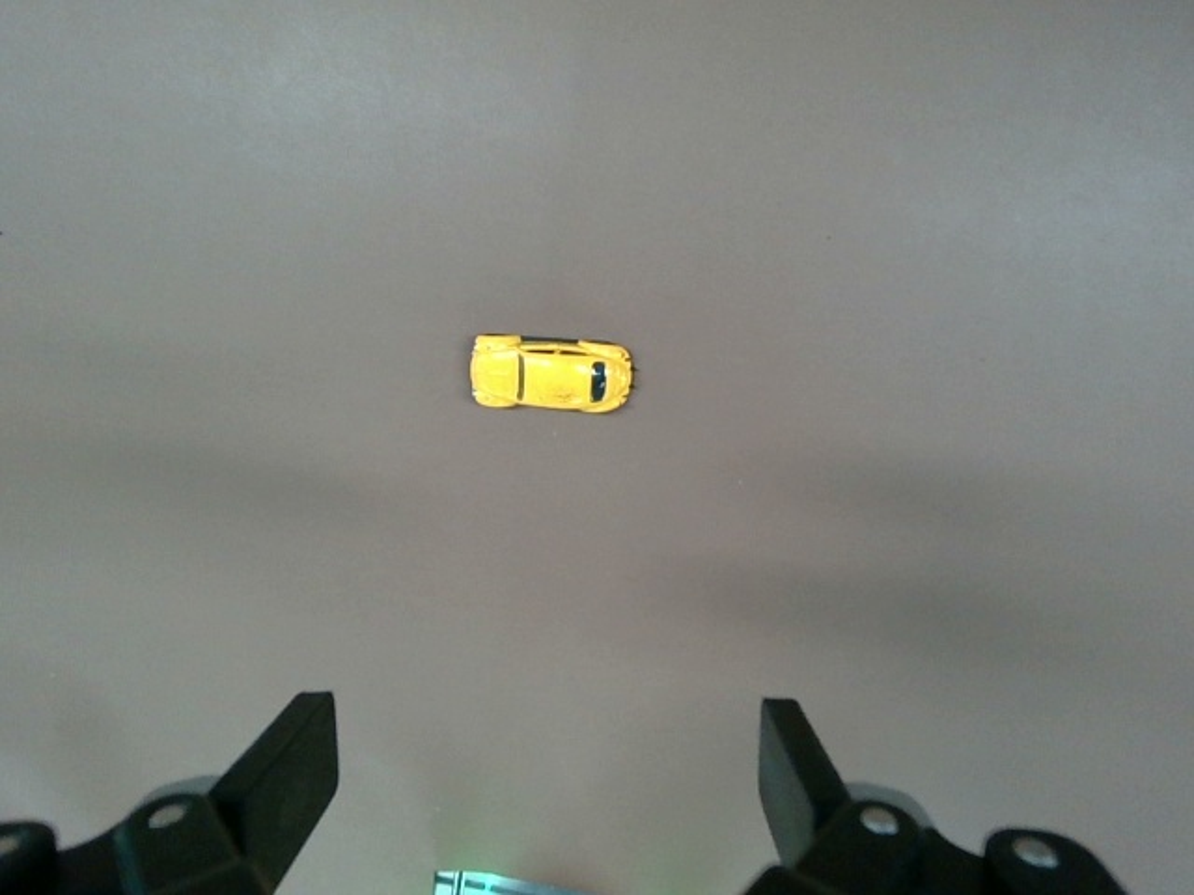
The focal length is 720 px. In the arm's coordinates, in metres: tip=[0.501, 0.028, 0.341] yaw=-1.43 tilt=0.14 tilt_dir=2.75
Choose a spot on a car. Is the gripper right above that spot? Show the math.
Car: pixel (551, 373)
Where the gripper would land: (617, 418)
Offset right in the image ≈ -0.040 m
Offset up in the image ≈ 0.035 m
Image right, in the arm's axes = (cos(yaw), sin(yaw)) = (cos(-1.43), sin(-1.43)) = (0.140, -0.990)
Image up, in the arm's axes = (-sin(yaw), cos(yaw)) = (0.990, 0.140)
Move = offset right × image right + offset up × image up = -0.040 × (0.140, -0.990) + 0.035 × (0.990, 0.140) = (0.029, 0.045) m
Target = tip + move = (0.501, 0.028) + (0.029, 0.045) = (0.530, 0.073) m
Length of the move = √(0.029² + 0.045²) = 0.054 m
Lined up (within 0.02 m)? 0.054 ≥ 0.02, so no
